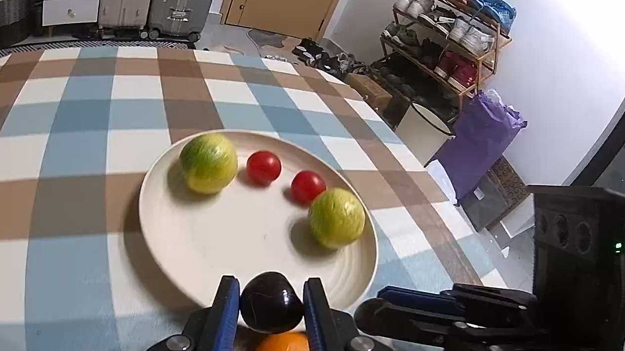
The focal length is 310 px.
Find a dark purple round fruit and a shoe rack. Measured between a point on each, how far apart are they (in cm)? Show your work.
Dark purple round fruit: at (271, 306), depth ≈ 11.8 cm
Shoe rack: at (487, 64), depth ≈ 113.9 cm
Difference across the image ≈ 134.8 cm
Depth difference = 113.9 - 11.8 = 102.1 cm
Total distance = sqrt(difference across the image^2 + depth difference^2) = sqrt(134.8^2 + 102.1^2) = 169.1 cm
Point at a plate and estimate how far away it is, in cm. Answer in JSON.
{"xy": [246, 230], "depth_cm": 24.4}
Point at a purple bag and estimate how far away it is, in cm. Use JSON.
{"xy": [487, 126], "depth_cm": 107.2}
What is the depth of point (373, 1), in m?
1.880
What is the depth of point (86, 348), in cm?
14.4
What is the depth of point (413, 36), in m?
1.433
